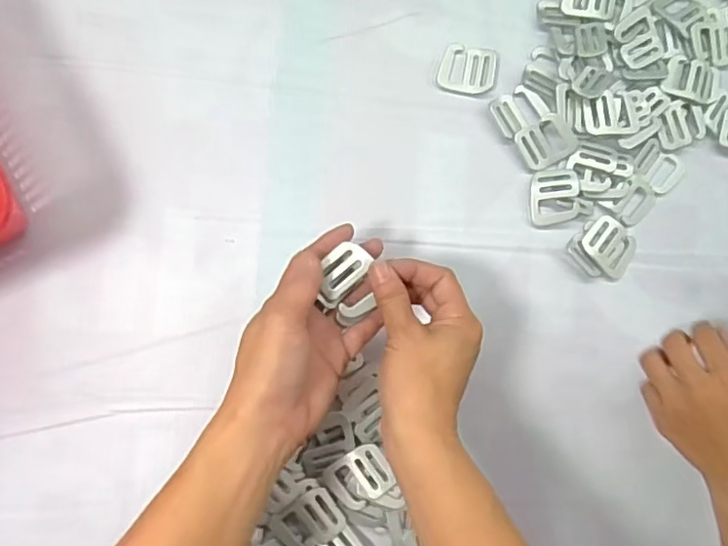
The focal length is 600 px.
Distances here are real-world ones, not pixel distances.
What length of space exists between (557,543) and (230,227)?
1.176ft

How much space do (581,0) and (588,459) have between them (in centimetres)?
38.9

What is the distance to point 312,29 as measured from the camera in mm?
480

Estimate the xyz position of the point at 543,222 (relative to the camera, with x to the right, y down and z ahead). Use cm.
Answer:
(15.0, -4.2, 49.1)

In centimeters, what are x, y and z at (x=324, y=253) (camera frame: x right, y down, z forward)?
(-2.6, -1.3, 39.3)

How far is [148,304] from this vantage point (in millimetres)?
452

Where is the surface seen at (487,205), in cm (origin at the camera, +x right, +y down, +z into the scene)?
(10.3, -5.6, 49.0)

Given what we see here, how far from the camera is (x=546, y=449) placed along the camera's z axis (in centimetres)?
47.6

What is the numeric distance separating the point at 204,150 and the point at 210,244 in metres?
0.072

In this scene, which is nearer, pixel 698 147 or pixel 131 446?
pixel 131 446

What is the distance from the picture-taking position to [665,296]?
511 millimetres

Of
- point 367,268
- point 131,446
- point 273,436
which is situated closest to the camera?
point 273,436

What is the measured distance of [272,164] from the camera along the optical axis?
1.552 ft

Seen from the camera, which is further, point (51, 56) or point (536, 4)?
point (536, 4)

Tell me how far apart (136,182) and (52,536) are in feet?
0.844

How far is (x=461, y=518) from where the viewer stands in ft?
1.020

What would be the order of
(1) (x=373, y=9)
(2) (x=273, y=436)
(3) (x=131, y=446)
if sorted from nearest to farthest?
(2) (x=273, y=436) < (3) (x=131, y=446) < (1) (x=373, y=9)

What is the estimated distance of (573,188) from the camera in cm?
48.6

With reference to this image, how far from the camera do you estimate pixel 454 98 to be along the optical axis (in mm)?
490

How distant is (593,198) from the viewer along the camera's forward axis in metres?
0.493

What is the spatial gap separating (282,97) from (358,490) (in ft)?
1.010

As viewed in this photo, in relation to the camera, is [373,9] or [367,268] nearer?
[367,268]

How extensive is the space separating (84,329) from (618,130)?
1.478ft
